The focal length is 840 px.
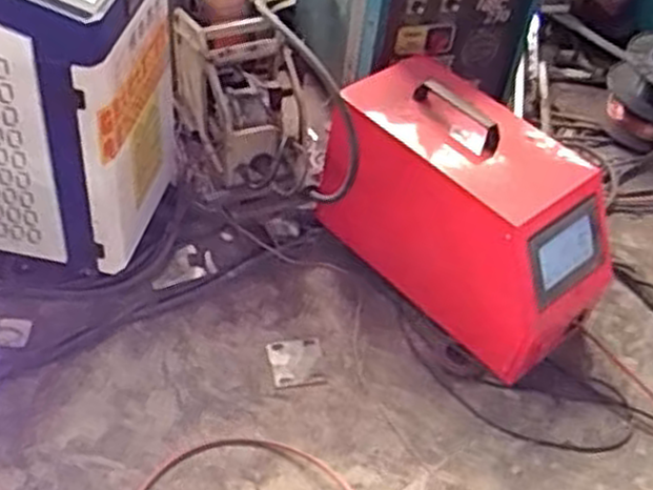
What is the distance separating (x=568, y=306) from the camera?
160.7 cm

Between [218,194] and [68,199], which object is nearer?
[68,199]

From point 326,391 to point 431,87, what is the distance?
0.608m

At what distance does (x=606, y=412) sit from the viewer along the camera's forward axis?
164.2 cm

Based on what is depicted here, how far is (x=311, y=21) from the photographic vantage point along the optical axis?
212.1 cm

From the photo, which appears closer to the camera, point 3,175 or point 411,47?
point 3,175

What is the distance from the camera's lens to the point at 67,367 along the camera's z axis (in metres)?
1.564

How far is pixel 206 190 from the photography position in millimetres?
1850

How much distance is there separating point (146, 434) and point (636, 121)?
147.3 centimetres

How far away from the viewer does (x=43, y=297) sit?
5.407 feet

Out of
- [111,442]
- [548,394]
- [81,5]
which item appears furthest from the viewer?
[548,394]

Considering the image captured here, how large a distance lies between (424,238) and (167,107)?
71.2 centimetres

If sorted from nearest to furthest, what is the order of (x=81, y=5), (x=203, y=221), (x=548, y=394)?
(x=81, y=5) < (x=548, y=394) < (x=203, y=221)

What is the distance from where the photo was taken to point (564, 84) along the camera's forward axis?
239.6 cm

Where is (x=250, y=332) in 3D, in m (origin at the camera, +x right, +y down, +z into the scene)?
(-0.156, 0.174, 1.682)

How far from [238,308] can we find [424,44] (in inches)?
26.88

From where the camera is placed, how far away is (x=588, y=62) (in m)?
2.449

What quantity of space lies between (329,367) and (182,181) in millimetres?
564

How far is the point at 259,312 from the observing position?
1.722m

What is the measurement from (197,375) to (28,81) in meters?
0.623

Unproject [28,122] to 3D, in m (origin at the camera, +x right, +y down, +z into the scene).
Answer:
(-0.511, -0.209, 1.394)

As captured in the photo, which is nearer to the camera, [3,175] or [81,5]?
[81,5]

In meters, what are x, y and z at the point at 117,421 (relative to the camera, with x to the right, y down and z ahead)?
(-0.381, 0.317, 1.504)
